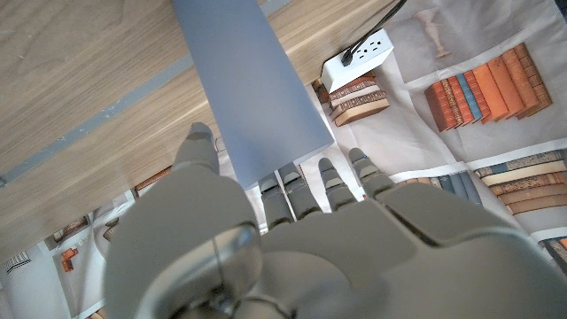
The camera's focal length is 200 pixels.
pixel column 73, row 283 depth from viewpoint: 58 cm.
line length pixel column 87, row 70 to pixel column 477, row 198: 64 cm.
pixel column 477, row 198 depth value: 40 cm.
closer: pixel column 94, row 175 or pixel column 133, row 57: Pixel column 133, row 57.
